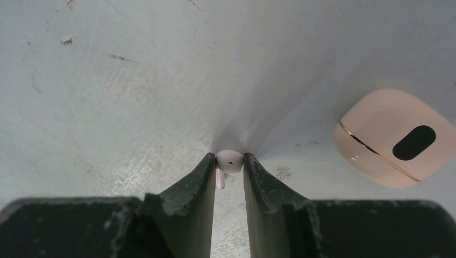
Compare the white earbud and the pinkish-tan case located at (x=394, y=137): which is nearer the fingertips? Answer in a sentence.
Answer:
The white earbud — that one's closer.
